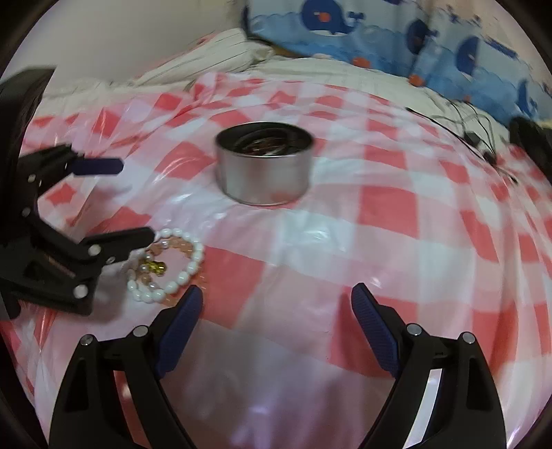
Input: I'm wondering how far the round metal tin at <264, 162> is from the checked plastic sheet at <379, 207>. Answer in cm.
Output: 10.7 centimetres
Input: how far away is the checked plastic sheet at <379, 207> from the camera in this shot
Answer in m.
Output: 0.173 metres
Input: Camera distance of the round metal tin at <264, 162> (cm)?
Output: 16.4 centimetres
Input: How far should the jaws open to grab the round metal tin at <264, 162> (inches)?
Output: 3.5 inches
